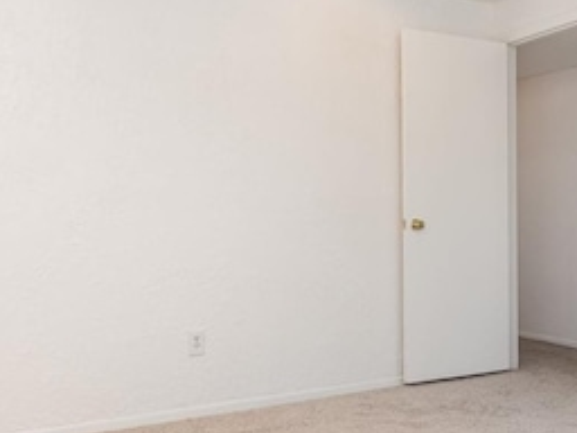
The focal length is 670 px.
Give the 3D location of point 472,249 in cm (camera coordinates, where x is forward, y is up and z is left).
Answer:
(403, -20, -113)

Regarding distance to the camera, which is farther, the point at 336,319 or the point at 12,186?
the point at 336,319

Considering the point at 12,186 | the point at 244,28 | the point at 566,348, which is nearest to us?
the point at 12,186

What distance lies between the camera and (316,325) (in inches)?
142

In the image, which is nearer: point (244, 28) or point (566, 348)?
point (244, 28)

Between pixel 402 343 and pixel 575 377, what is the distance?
112 centimetres

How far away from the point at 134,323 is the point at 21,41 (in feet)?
4.39

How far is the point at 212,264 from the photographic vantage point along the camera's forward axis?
3.34m

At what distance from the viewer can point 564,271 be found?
5.21m

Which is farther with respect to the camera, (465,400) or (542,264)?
(542,264)

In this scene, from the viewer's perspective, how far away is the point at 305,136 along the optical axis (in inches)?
141

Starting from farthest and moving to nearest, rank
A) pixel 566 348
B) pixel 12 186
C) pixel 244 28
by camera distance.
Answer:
pixel 566 348
pixel 244 28
pixel 12 186

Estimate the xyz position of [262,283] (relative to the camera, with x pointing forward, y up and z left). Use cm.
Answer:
(346, -34, 13)

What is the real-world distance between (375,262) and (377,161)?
1.91 feet

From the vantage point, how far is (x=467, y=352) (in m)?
3.99

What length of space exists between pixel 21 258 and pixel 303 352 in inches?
58.4

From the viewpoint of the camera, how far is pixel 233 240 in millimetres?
3393

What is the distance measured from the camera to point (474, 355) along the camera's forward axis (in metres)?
4.02

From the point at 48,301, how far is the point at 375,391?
180cm

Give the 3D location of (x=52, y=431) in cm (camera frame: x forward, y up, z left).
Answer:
(297, -93, 101)

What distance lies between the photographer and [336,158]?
369cm

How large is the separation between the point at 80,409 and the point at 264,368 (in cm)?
91

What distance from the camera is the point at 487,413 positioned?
323 cm
